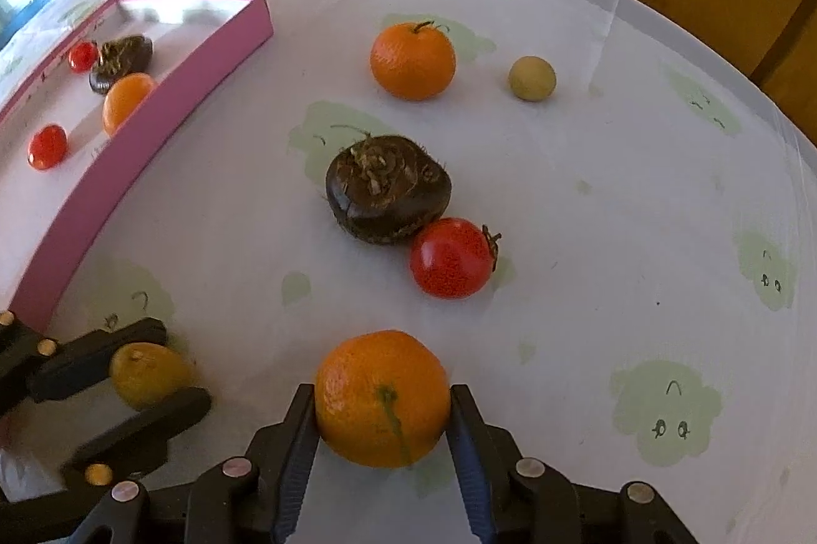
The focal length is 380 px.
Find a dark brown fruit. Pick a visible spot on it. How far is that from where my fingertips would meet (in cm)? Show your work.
Where the fingertips would meet: pixel (387, 397), depth ≈ 12.9 cm
Dark brown fruit: pixel (385, 187), depth ≈ 12.7 cm
Forward = object depth − fingertip depth = 12.7 − 12.9 = -0.2 cm
Right of the fingertips ≈ -0.1 cm
Down from the fingertips ≈ -7.2 cm
Straight-line distance = √(forward² + right² + down²) = √((-0.2)² + (-0.1)² + (-7.2)²) = 7.2 cm
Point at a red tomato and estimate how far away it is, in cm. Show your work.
Pixel: (454, 255)
Edge pixels: (411, 252), (495, 265)
Size in pixels = √((495 − 411)² + (265 − 252)²) = 85 px
True size ≈ 2.9 cm
Distance = focal length × true size / size in pixels = 380 × 2.9 / 85 = 13.0 cm
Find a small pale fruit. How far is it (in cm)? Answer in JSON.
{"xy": [531, 78], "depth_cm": 15.4}
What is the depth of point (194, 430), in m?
0.12
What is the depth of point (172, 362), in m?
0.11
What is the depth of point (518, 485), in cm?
7.0
